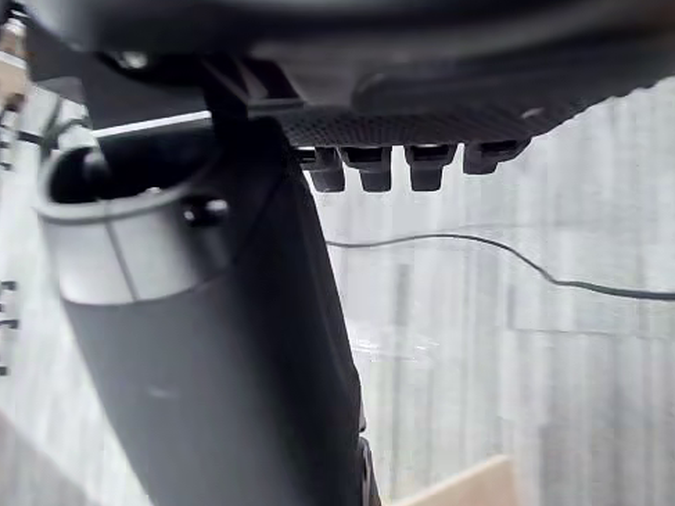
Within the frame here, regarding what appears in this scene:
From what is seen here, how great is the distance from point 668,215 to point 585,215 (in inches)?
4.05

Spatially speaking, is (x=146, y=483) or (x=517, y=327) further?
(x=517, y=327)

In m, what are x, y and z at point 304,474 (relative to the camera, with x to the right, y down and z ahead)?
(-0.005, 0.035, 0.066)

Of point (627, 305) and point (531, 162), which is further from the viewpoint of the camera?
point (531, 162)

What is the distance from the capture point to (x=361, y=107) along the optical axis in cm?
6.2

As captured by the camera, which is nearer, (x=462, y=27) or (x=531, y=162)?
(x=462, y=27)

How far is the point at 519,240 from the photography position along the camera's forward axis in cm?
66.3

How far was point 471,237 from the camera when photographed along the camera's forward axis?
2.385 feet

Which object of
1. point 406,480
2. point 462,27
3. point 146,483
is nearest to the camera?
point 462,27

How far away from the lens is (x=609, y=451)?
0.531 meters

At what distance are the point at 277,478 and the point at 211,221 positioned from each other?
40 millimetres

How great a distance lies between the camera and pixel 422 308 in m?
0.779

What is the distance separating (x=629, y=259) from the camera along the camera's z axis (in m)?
0.545

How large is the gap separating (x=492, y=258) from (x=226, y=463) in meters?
0.690

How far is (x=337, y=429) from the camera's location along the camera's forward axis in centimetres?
7.1

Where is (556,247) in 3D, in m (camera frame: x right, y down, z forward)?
(0.339, -0.009, 0.619)

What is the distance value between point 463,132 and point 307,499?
7.1 centimetres

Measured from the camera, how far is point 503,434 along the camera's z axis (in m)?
0.638

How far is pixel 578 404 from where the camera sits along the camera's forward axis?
0.565 meters

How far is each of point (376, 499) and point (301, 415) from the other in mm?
48

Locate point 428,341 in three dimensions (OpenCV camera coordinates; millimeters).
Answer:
(170, 164, 760)

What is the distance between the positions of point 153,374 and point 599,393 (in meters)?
0.650

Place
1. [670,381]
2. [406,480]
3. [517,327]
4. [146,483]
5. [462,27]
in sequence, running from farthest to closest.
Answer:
[406,480], [517,327], [670,381], [146,483], [462,27]
